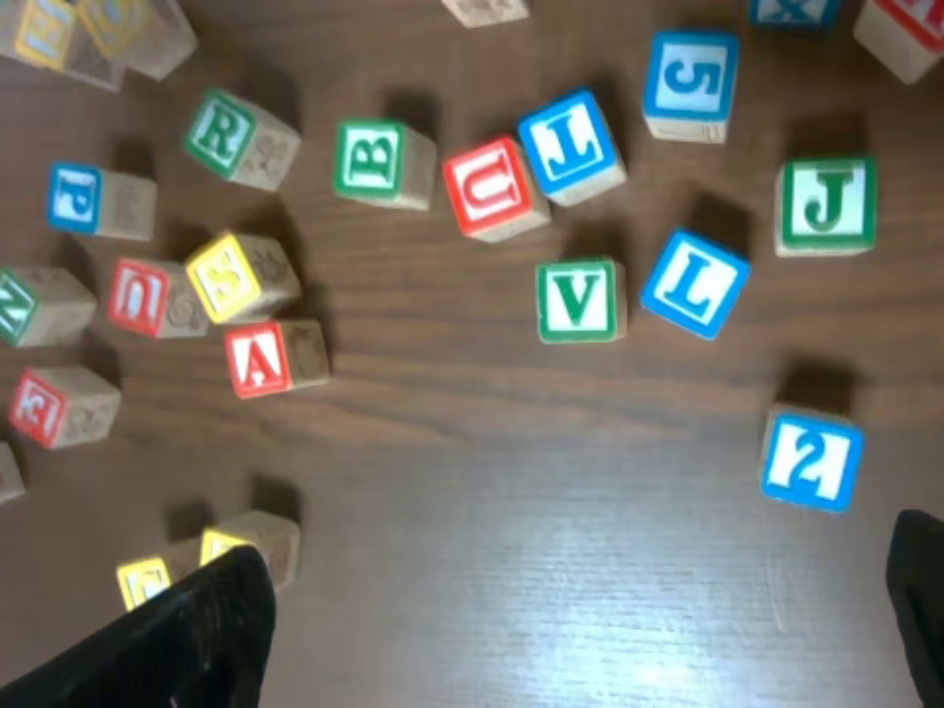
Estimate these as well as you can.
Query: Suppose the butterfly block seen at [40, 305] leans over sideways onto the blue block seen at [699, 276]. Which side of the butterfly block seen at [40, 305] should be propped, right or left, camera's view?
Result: Right
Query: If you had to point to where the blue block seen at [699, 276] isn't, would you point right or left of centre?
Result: Left
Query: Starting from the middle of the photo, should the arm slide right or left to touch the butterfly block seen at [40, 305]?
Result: Left
